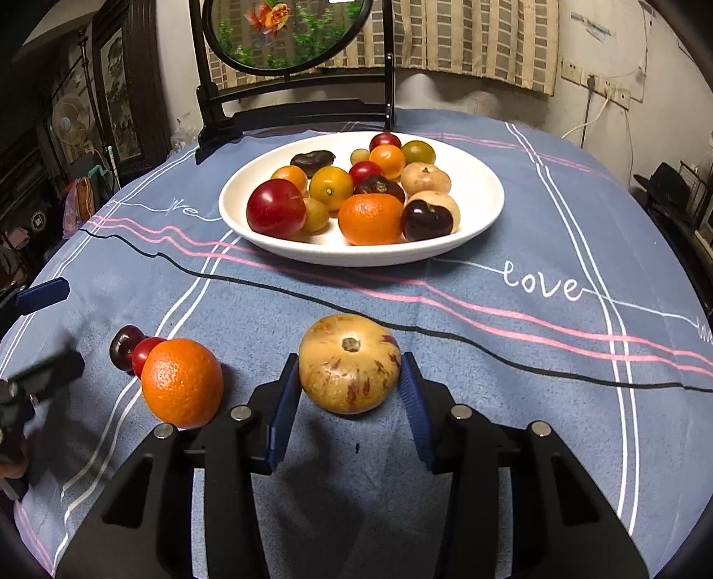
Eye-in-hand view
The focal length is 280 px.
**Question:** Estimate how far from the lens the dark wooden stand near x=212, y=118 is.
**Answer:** Close to 16.0 inches.

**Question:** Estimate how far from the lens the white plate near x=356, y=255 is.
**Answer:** Close to 5.8 inches.

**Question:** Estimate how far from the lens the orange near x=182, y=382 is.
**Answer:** Close to 3.9 inches.

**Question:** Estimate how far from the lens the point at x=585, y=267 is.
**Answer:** Close to 6.7 inches.

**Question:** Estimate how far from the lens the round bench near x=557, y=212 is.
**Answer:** Close to 8.6 inches.

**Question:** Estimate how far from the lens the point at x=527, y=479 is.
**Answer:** Close to 2.1 inches.

